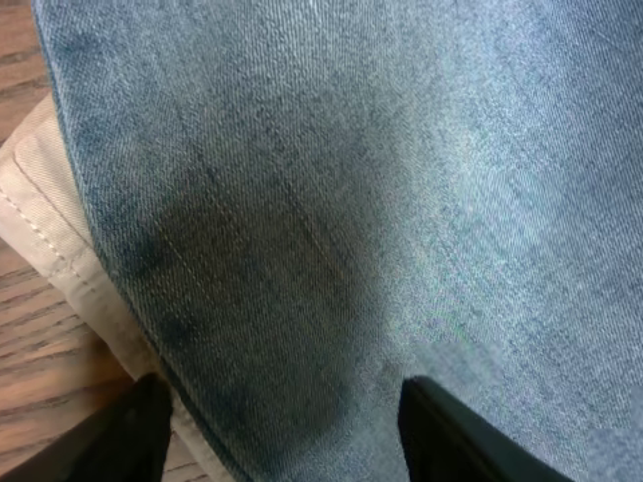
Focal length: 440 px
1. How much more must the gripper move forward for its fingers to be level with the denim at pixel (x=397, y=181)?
1.2 inches
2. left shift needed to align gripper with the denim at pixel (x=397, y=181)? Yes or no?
No
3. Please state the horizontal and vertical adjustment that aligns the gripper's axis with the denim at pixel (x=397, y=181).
1.1 inches right, then 1.6 inches up
